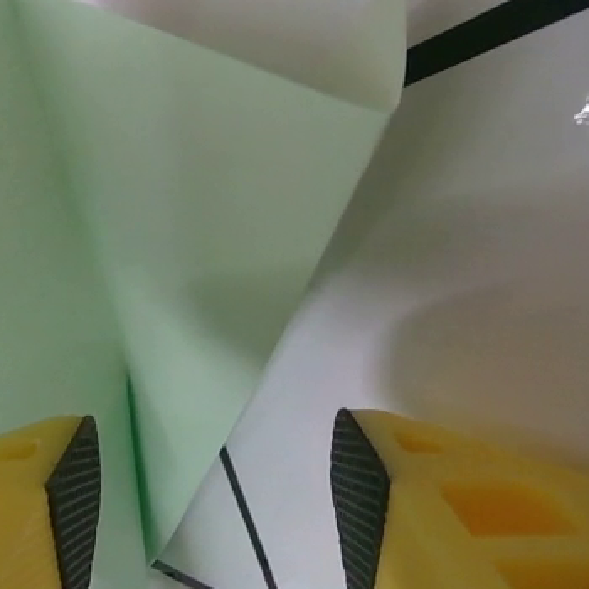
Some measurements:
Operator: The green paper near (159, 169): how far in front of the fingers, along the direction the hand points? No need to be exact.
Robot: Around 4 cm to go.
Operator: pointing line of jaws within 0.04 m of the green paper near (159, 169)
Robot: yes
